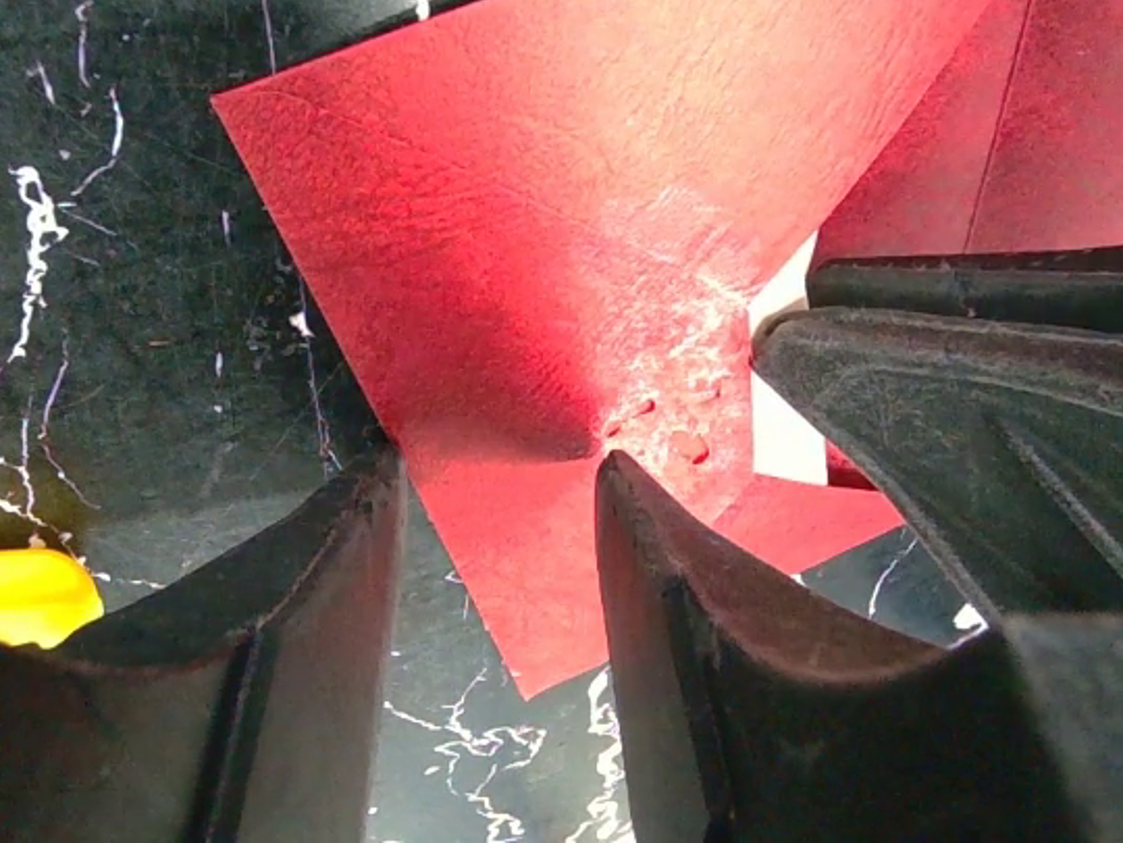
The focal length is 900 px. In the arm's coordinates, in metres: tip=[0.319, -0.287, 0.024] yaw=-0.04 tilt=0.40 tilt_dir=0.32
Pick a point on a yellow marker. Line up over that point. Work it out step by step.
Yellow marker: pixel (21, 594)
Going straight down, the gripper lands at: (491, 451)
Gap right in the picture ≈ -0.072 m
Gap up in the picture ≈ 0.004 m
Picture right, in the arm's axes = (cos(yaw), sin(yaw)) = (cos(-0.04), sin(-0.04)) = (0.999, -0.040)
Picture up, in the arm's axes = (-sin(yaw), cos(yaw)) = (0.040, 0.999)
Move = gap right · picture right + gap up · picture up = -0.072 · (0.999, -0.040) + 0.004 · (0.040, 0.999) = (-0.072, 0.007) m
Target = tip + move = (0.319, -0.287) + (-0.072, 0.007) = (0.247, -0.280) m
Length of the move = √((-0.072)² + 0.007²) = 0.072 m
Lined up already (within 0.02 m)? 0.072 ≥ 0.02, so no
